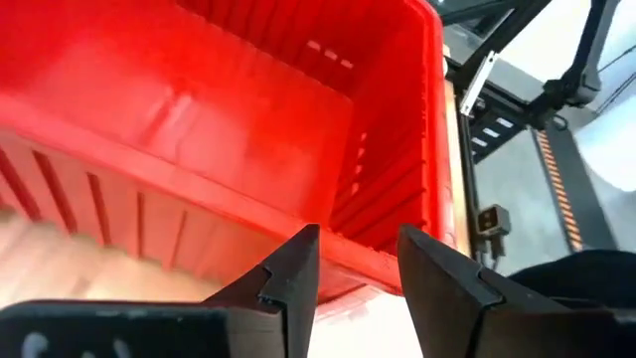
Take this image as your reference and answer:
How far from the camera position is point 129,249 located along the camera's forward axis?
0.30 m

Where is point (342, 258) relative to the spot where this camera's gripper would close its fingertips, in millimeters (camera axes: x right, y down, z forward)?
(2, 25, 77)

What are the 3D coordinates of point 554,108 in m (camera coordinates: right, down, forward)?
(0.593, -0.187, 0.810)

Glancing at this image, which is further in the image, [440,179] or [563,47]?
[563,47]

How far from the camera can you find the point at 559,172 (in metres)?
2.46

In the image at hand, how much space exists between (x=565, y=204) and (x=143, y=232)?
2.73 m

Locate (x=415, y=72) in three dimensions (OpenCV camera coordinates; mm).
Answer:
(114, -133, 387)

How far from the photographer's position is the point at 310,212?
1.441ft

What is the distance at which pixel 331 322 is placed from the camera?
374 millimetres

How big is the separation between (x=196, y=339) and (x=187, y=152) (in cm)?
40.2

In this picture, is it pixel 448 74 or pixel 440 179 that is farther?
pixel 448 74

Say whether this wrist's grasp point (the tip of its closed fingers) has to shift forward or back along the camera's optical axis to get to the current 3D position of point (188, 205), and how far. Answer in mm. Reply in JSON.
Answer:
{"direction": "forward", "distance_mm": 57}

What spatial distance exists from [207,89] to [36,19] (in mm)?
215

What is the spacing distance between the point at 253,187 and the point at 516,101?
0.78 meters

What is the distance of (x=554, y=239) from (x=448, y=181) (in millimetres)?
2168

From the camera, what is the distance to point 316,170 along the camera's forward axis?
1.580 ft

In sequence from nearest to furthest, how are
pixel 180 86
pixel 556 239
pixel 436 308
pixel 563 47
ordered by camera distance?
pixel 436 308
pixel 180 86
pixel 556 239
pixel 563 47

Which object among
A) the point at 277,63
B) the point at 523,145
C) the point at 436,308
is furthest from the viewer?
the point at 523,145

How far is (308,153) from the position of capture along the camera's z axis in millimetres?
491

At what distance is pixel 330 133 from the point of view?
1.744ft

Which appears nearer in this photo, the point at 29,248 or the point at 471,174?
the point at 29,248

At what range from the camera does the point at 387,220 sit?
29.1cm

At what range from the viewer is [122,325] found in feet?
0.11

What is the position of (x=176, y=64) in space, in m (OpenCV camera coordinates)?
(-0.211, -0.172, 0.466)

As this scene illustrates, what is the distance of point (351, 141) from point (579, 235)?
2344mm

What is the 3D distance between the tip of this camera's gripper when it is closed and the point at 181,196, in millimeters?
98

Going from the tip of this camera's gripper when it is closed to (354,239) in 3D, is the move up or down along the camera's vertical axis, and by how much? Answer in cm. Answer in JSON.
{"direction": "down", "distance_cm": 4.0}
